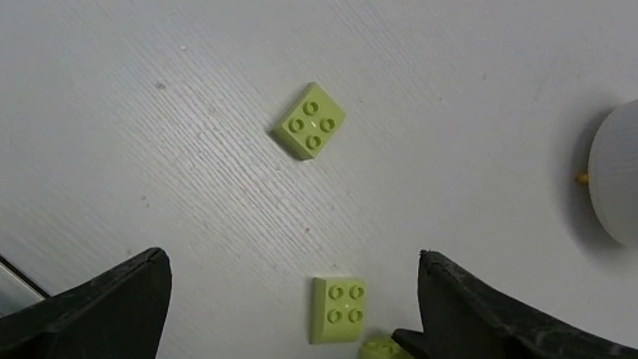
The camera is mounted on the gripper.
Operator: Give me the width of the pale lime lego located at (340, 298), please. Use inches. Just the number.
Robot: 1.4
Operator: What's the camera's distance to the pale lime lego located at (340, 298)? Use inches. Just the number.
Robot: 13.4
